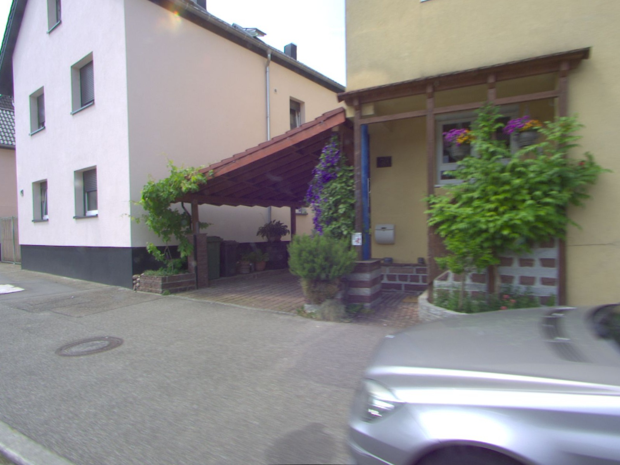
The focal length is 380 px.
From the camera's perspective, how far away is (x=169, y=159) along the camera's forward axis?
961cm

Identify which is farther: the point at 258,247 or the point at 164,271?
the point at 258,247

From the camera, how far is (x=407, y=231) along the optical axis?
301 inches

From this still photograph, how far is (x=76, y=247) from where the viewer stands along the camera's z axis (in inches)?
431

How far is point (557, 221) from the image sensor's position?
4881mm

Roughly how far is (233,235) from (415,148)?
5.97 metres

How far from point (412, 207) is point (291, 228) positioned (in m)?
6.39

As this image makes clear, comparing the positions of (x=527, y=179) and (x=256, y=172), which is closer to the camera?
(x=527, y=179)

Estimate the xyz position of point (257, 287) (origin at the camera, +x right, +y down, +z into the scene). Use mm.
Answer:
(-1260, 1260, 9084)

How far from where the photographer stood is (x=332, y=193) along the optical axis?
22.0 ft

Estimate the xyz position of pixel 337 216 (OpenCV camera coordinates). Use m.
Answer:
(0.48, -0.27, 6.66)

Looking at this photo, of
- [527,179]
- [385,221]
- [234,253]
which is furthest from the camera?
[234,253]

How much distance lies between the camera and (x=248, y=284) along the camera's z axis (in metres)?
9.52

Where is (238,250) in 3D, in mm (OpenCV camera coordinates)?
(-2149, 526, 11402)

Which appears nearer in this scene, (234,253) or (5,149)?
(234,253)

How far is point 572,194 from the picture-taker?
5084 mm

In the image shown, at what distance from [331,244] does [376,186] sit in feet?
7.54

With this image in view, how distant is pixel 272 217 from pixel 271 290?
4291 millimetres

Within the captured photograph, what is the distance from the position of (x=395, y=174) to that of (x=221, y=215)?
539 cm

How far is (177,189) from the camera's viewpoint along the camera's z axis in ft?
27.2

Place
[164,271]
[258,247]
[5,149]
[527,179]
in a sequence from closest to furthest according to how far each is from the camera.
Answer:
[527,179], [164,271], [258,247], [5,149]

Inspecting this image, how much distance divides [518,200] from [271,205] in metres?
7.15

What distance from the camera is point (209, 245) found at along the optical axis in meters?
9.49
